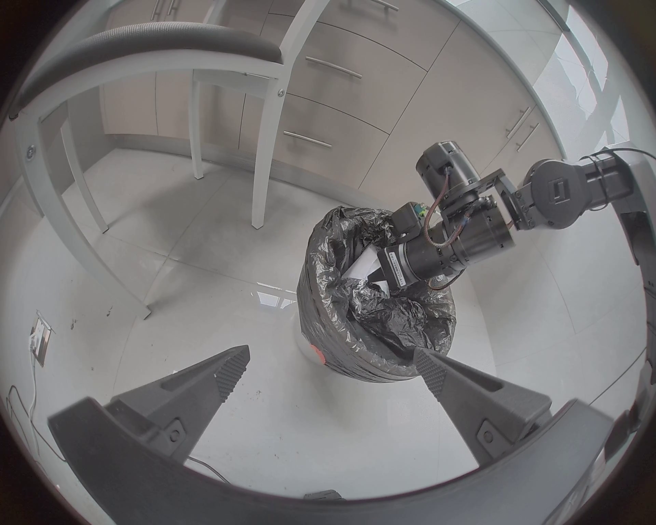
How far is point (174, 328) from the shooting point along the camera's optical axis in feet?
0.912

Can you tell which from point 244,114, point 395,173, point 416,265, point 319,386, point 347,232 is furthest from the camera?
point 395,173

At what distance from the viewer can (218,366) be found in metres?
0.065

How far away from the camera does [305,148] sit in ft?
1.671

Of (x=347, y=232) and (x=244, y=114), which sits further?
(x=244, y=114)

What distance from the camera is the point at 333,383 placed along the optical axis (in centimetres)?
34.0

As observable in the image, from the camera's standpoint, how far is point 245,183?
1.917 ft

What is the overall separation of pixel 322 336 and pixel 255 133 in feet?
2.005

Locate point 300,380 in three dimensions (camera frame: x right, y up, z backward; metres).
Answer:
(-0.059, -0.246, -0.322)

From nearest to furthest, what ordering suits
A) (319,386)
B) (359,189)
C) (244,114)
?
(319,386) < (244,114) < (359,189)

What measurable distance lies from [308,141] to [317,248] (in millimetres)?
463

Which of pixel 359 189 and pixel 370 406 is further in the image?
pixel 359 189

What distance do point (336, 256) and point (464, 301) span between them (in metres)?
0.816

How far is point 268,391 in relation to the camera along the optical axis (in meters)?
0.287

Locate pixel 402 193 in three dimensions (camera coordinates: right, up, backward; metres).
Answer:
(0.278, 0.259, -0.614)

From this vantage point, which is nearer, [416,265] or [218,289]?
[416,265]

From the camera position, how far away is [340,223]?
0.233 metres

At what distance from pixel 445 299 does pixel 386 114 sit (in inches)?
20.24

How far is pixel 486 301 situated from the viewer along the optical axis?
71.1cm

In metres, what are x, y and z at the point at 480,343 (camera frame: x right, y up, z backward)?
(0.687, -0.370, -0.596)

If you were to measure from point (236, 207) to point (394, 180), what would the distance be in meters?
0.546

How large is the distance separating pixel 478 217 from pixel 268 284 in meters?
0.416

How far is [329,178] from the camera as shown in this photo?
59.4cm
